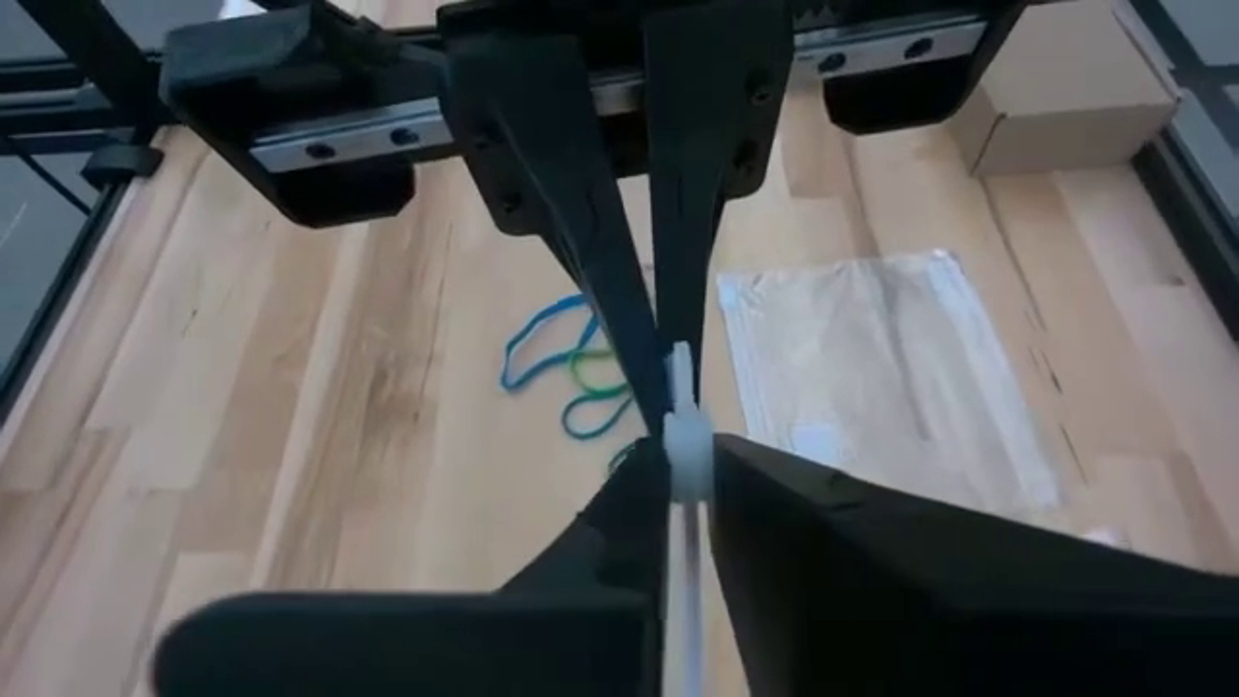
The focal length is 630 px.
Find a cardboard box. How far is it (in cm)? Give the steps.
Pixel: (1073, 99)
Opposite edges: (971, 171), (1133, 38)
Apparent size = √((1133 - 971)² + (171 - 38)²) = 210 px
Physical size ≈ 12.8 cm
Distance from the camera = focal length · physical size / apparent size = 630 · 12.8 / 210 = 38.4 cm
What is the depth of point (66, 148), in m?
0.51
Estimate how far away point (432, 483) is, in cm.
34.2
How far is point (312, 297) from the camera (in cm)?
41.2
